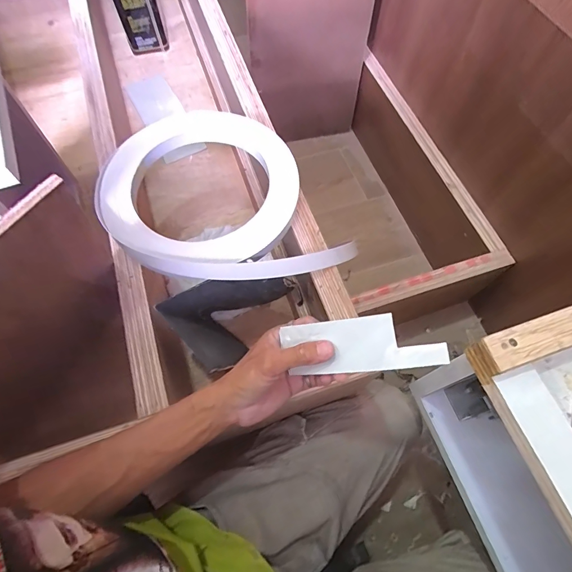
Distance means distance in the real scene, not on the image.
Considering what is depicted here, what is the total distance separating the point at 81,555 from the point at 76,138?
0.791 metres

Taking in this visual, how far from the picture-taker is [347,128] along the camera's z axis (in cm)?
114.8

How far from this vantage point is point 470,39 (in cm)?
70.0

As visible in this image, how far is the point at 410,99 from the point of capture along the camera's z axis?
0.912 m

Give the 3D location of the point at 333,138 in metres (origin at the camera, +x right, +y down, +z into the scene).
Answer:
(0.146, -0.459, 1.146)

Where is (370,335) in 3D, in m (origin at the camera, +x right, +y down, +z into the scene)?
(0.075, 0.044, 0.331)

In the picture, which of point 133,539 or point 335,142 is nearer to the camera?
point 133,539

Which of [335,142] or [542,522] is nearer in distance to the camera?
[542,522]

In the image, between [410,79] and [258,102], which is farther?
[410,79]

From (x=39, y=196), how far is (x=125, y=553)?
0.945 feet

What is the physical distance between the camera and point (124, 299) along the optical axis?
0.461 metres

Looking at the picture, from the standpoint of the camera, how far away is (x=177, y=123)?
54.0cm

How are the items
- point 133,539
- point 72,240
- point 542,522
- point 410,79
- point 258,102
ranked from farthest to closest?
point 410,79 > point 258,102 > point 542,522 > point 72,240 > point 133,539

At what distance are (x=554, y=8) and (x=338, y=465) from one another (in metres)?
0.716

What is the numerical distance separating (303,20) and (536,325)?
90.8 centimetres

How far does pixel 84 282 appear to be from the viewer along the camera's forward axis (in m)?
0.429

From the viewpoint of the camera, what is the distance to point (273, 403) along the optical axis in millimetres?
376

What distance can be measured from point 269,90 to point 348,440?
2.936 ft

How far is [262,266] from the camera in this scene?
1.412ft

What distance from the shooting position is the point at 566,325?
31.6cm

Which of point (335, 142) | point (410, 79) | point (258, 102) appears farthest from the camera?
point (335, 142)

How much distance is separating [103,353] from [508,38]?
863 millimetres

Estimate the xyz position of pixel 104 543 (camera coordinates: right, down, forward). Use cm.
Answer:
(-13.3, 18.9, 27.1)
